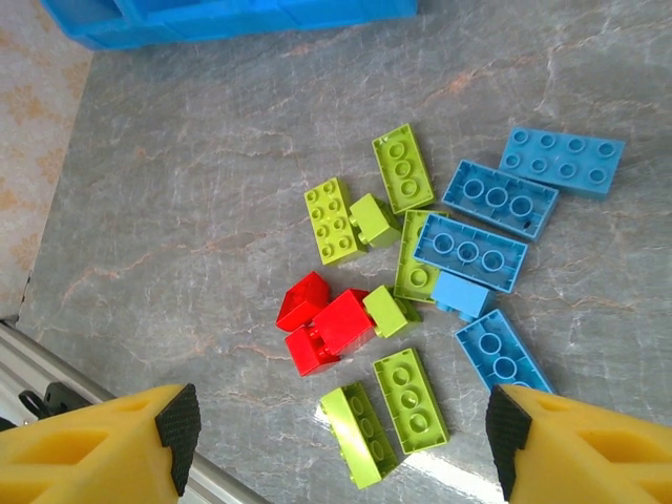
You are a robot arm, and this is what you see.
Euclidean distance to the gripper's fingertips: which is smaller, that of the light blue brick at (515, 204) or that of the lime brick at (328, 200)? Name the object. The light blue brick
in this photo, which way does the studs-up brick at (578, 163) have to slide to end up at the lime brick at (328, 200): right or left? Left
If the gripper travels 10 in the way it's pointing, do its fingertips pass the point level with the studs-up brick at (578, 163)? Yes
